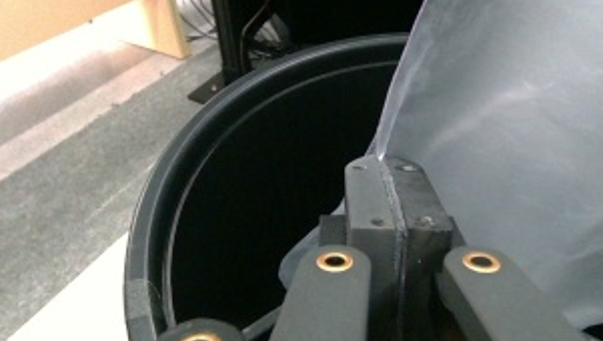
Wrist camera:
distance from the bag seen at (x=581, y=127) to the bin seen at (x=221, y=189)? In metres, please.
Looks like 0.151 metres.
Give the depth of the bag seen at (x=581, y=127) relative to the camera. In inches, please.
5.3 inches from the camera.
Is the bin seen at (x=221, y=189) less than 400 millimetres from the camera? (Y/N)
Y
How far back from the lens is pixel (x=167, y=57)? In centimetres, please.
The depth is 206.1 centimetres.
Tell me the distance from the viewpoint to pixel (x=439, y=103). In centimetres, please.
About 13.8 centimetres.
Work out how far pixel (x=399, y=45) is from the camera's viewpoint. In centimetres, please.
Looks like 24.3 centimetres.
